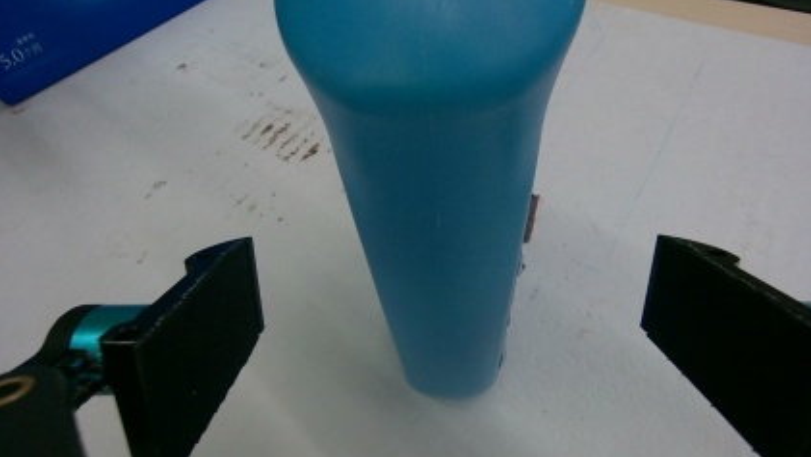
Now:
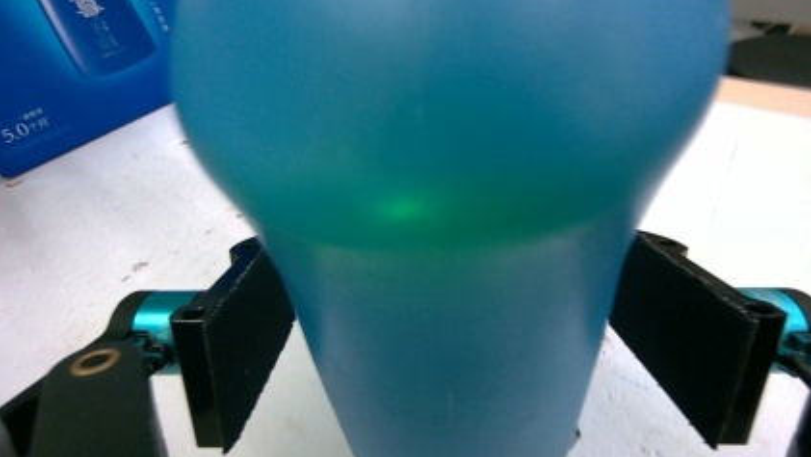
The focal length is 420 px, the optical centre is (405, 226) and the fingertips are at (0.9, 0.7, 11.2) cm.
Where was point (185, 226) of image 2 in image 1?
[196, 148]
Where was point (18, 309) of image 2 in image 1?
[56, 224]
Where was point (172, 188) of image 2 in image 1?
[177, 112]
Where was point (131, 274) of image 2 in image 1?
[153, 192]
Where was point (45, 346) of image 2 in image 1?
[90, 253]
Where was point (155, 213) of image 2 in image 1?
[164, 135]
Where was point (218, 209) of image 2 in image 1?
[224, 131]
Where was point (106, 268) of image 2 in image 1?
[129, 187]
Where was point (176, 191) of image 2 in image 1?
[181, 115]
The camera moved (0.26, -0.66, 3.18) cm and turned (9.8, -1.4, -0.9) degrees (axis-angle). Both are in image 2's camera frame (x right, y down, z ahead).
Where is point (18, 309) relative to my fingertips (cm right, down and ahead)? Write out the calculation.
Match in image 1: (56, 224)
Lens distortion: small
Without the rotation = (56, 224) rotated by (-9.8, 1.4, 0.9) degrees = (68, 290)
Parallax in x = 68 − 18 = 50 px
Pixels from centre = 68 − 405 = -337 px
Depth = (focal length × move right − pixels from centre × move ahead) ÷ parallax = (420 × 0.26 − (-337) × 3.18) ÷ 50 = (109.2 − (-1071.66)) ÷ 50 = 1180.86 ÷ 50 = 23.6 cm
Right of the camera ≈ -22.0 cm
Down from the camera ≈ 4.7 cm
From the fingertips = (right, down, depth) − fingertips = (-22.0, 4.7, 23.6) − (0.9, 0.7, 11.2) = (-22.9, 4.0, 12.4) cm
Between the fingers? no
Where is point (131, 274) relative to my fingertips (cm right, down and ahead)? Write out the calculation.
Match in image 1: (153, 192)
Lens distortion: small
Without the rotation = (153, 192) rotated by (-9.8, 1.4, 0.9) degrees = (167, 260)
Parallax in x = 167 − 131 = 36 px
Pixels from centre = 167 − 405 = -238 px
Depth = (focal length × move right − pixels from centre × move ahead) ÷ parallax = (420 × 0.26 − (-238) × 3.18) ÷ 36 = (109.2 − (-756.84)) ÷ 36 = 866.04 ÷ 36 = 24.1 cm
Right of the camera ≈ -15.9 cm
Down from the camera ≈ 2.8 cm
From the fingertips = (right, down, depth) − fingertips = (-15.9, 2.8, 24.1) − (0.9, 0.7, 11.2) = (-16.8, 2.1, 12.9) cm
Between the fingers? no
